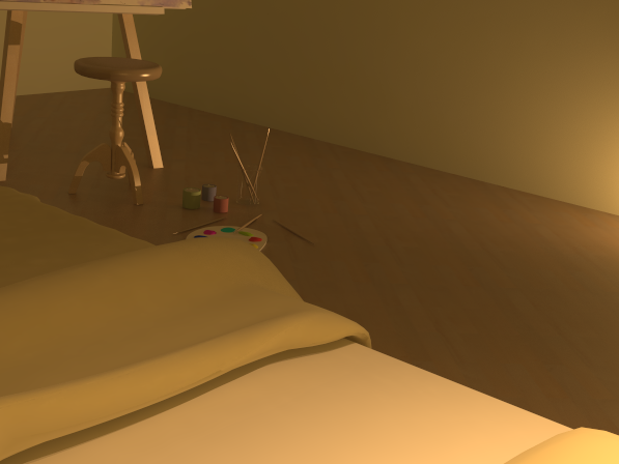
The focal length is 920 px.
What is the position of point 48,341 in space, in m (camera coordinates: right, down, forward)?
(-0.43, 0.18, 1.52)

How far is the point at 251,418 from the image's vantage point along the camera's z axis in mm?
1426

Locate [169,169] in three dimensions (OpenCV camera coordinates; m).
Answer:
(-0.66, -0.30, 4.34)

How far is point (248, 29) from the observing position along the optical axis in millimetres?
5439

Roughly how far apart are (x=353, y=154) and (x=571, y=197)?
1.21m

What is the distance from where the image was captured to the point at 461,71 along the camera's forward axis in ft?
15.1

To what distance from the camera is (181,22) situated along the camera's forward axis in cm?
577

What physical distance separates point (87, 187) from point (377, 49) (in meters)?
1.82

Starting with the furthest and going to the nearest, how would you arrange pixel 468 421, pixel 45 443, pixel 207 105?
pixel 207 105 → pixel 468 421 → pixel 45 443

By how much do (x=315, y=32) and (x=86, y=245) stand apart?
3387 millimetres

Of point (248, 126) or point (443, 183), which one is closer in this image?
point (443, 183)

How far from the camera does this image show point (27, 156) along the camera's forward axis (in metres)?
4.33

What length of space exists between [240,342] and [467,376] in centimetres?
115

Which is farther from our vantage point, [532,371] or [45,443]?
[532,371]

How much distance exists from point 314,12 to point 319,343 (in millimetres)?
3757

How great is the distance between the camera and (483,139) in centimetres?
461

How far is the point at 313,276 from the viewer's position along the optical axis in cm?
315

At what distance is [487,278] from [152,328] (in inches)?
74.5

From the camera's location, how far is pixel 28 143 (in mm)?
4584

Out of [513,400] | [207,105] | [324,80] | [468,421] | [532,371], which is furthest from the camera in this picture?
[207,105]

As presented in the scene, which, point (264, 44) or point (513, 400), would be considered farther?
point (264, 44)

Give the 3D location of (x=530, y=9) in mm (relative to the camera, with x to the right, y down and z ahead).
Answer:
(1050, -1057, 4329)

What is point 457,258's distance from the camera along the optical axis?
3.46m
